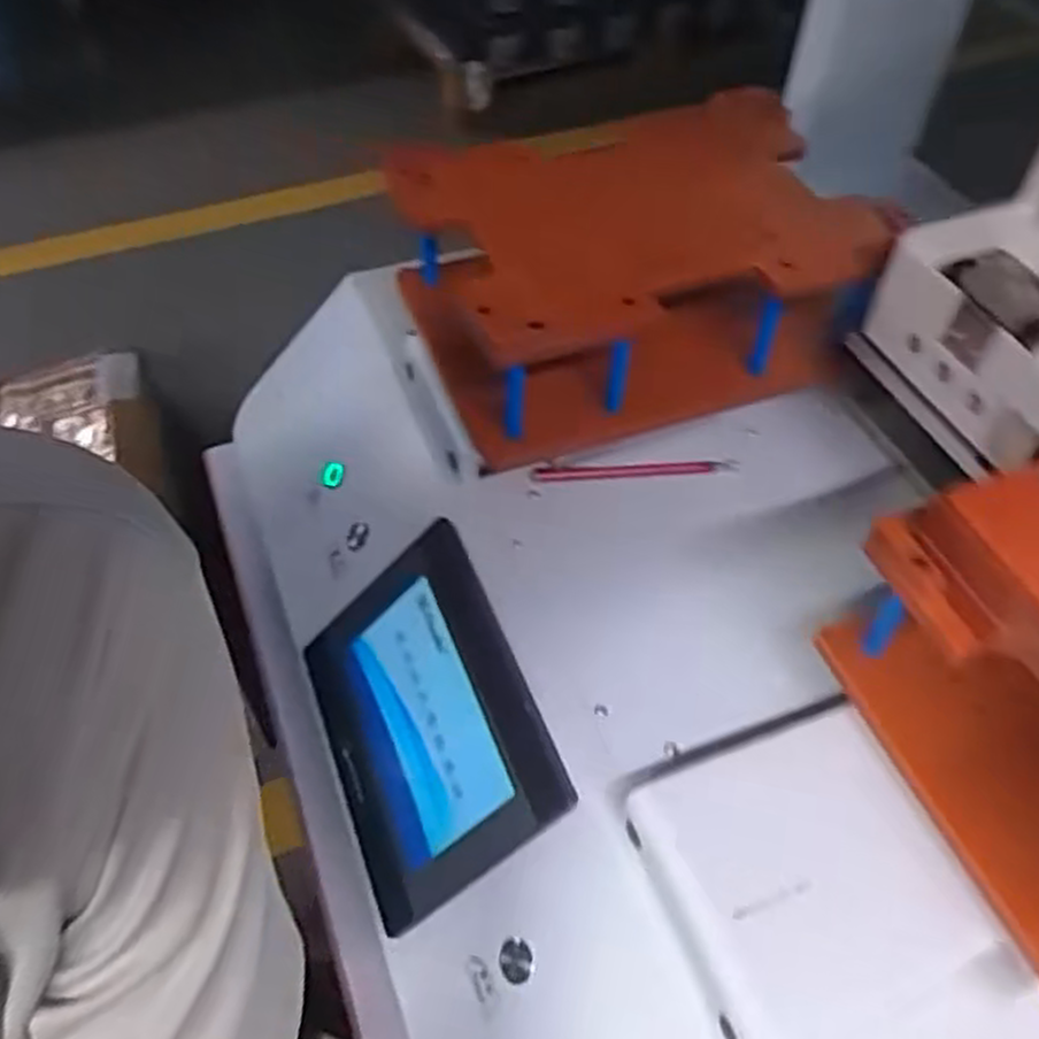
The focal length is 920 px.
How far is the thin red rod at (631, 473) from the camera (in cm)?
60.3
